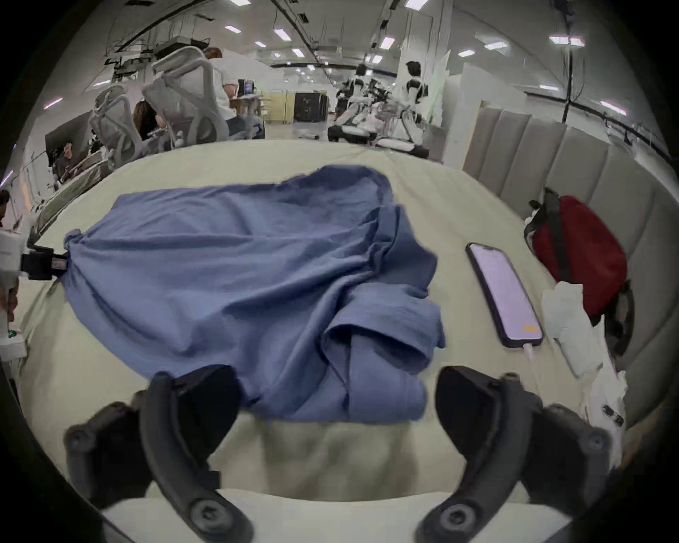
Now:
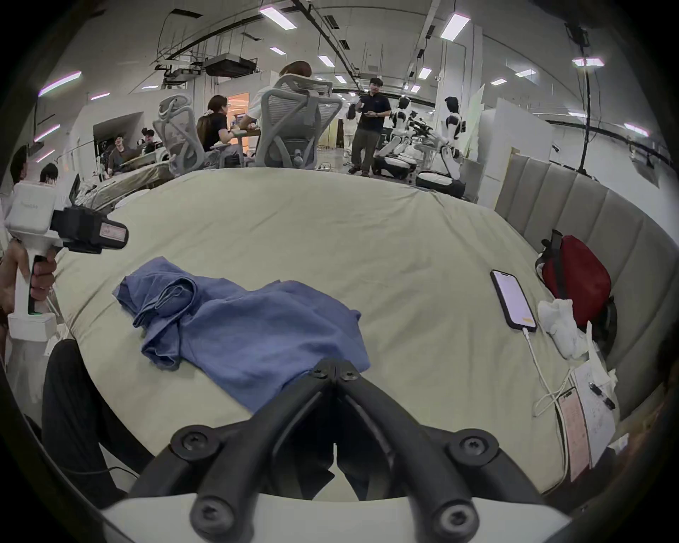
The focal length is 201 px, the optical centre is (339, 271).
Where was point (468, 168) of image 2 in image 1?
[432, 134]
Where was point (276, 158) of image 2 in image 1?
[209, 133]
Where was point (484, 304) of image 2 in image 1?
[460, 309]
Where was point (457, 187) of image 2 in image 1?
[419, 152]
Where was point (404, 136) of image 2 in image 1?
[363, 103]
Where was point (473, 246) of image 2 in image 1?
[437, 210]
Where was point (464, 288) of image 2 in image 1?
hidden
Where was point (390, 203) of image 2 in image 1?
[323, 162]
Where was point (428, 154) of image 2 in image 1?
[388, 122]
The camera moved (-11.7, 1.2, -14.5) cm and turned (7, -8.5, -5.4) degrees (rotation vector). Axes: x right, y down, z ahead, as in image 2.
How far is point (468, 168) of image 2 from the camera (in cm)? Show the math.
Match in image 1: (432, 134)
Lens distortion: too large to triangulate
Depth ~ 259.5 cm
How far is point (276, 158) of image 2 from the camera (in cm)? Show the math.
Match in image 1: (209, 133)
Lens distortion: too large to triangulate
Depth ~ 110.0 cm
